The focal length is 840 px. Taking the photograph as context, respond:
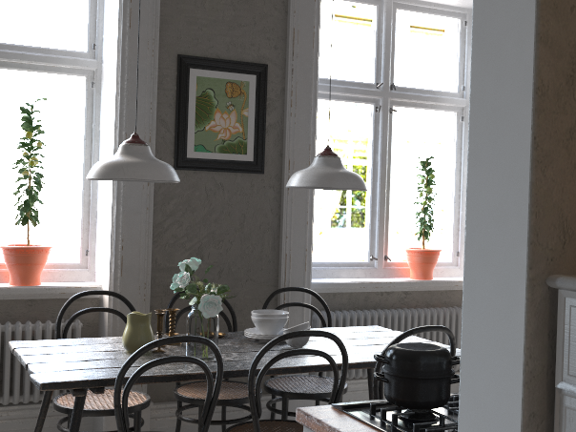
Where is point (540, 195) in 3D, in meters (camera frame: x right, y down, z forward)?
(0.40, -0.03, 1.33)

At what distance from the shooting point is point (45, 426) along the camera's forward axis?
4.54m

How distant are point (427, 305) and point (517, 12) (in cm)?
429

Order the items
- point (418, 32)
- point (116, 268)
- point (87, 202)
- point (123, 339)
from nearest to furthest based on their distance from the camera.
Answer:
point (123, 339), point (116, 268), point (87, 202), point (418, 32)

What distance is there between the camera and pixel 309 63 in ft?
15.9

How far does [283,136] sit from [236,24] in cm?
68

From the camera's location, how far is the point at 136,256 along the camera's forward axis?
14.7 ft

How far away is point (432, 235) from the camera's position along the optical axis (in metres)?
9.96

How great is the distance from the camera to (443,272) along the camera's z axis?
5.74m

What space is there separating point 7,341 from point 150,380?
1.49m

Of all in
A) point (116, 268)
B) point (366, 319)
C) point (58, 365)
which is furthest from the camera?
point (366, 319)

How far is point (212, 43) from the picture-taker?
4.64 m

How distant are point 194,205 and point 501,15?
335cm

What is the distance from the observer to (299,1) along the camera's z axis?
481 cm

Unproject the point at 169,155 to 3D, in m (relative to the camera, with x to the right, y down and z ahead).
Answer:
(-0.63, -0.32, 4.56)

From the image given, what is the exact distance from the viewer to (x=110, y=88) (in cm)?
455

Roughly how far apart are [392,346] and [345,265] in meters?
3.31

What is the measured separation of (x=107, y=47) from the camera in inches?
183

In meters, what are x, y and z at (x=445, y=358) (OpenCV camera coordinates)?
(0.39, 0.35, 2.10)

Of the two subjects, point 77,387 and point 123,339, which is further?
point 123,339

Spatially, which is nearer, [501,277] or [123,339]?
[501,277]

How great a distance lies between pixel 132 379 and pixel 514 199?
1919 millimetres
